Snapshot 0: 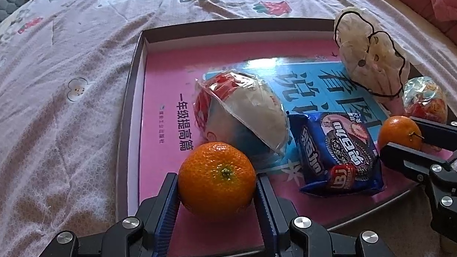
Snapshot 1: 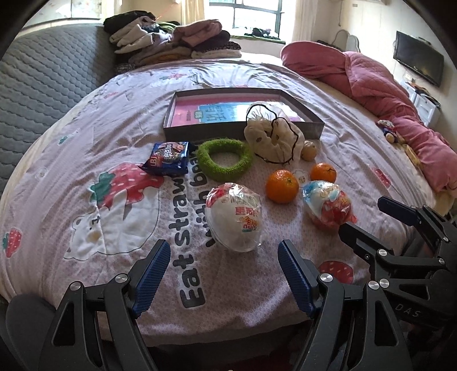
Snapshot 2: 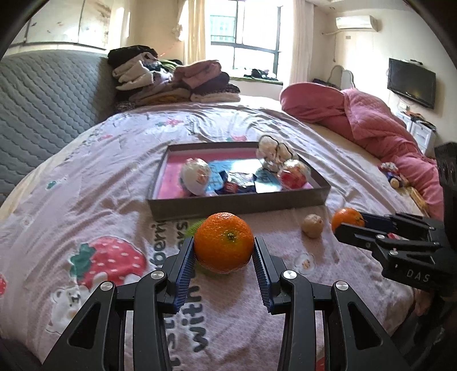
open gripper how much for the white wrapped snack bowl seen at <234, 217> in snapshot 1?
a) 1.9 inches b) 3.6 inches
a
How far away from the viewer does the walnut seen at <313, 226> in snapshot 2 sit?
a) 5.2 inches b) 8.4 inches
b
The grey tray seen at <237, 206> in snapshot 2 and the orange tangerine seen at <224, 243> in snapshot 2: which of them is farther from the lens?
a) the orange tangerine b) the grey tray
b
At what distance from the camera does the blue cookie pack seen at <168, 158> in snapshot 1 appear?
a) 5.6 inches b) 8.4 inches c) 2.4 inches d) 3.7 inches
b
